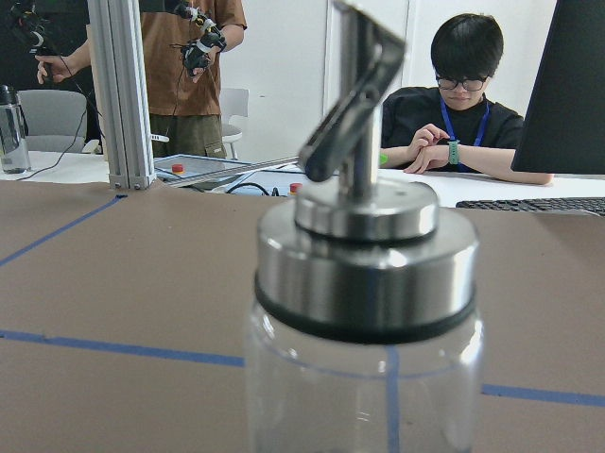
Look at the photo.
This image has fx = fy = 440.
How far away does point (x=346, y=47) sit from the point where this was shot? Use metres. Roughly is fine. 0.09
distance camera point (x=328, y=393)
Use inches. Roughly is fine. 4
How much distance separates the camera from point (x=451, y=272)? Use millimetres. 92
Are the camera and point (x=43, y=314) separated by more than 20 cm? Yes
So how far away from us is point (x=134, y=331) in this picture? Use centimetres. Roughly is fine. 34
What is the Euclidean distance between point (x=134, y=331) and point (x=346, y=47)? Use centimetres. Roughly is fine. 31
